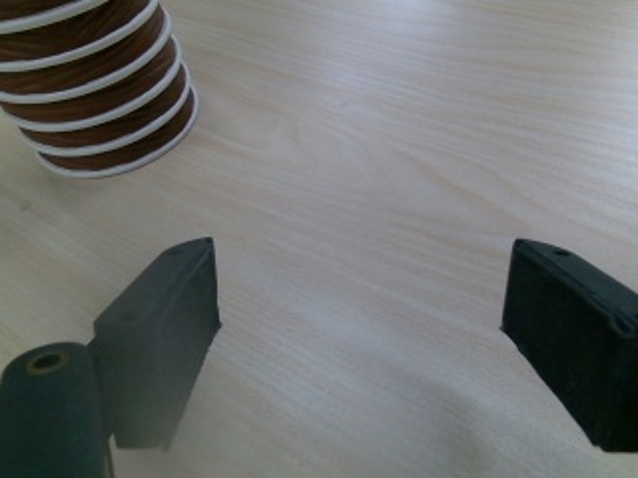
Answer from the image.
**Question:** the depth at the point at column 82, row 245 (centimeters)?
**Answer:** 19 cm

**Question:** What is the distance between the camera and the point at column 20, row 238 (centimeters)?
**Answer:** 19 cm

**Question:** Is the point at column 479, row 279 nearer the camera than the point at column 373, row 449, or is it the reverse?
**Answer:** The point at column 373, row 449

